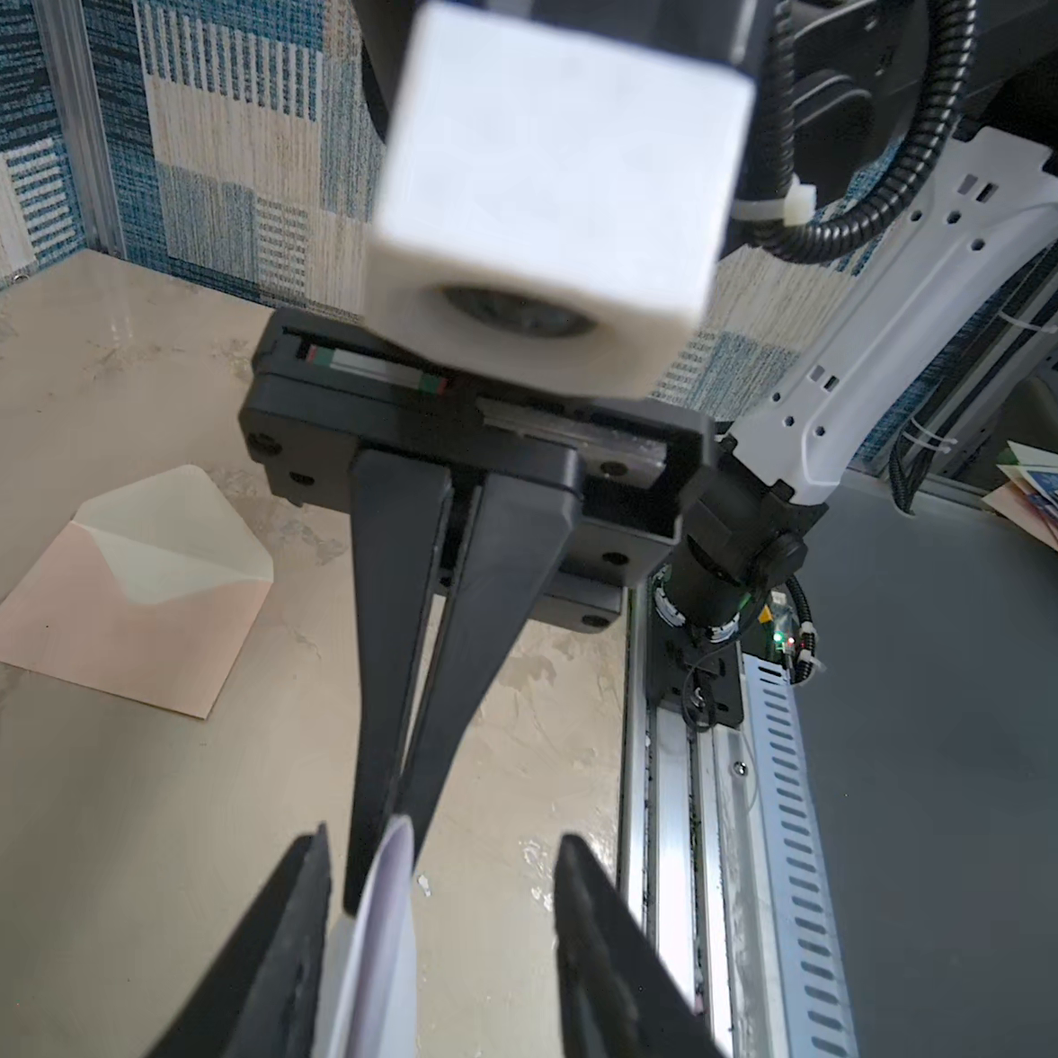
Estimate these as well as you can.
**Do you know how wide the envelope seen at column 128, row 616 is?**
0.164 meters

